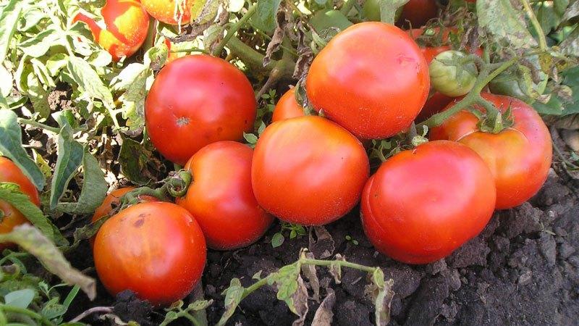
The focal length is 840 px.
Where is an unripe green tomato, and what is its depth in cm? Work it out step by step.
Pixel: (451, 74)
Endpoints: (432, 61), (472, 88)
Apparent size = √((472 - 432)² + (88 - 61)²) = 48 px
Real size ≈ 3.0 cm
Distance from the camera = focal length × real size / apparent size = 840 × 3.0 / 48 = 52.5 cm
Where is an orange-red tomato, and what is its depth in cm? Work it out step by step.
Pixel: (428, 201)
Endpoints: (367, 235), (487, 168)
Apparent size = √((487 - 367)² + (235 - 168)²) = 137 px
Real size ≈ 7.8 cm
Distance from the camera = focal length × real size / apparent size = 840 × 7.8 / 137 = 47.8 cm
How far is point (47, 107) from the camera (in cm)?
63.1
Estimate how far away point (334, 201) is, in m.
0.494
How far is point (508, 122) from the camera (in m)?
0.514
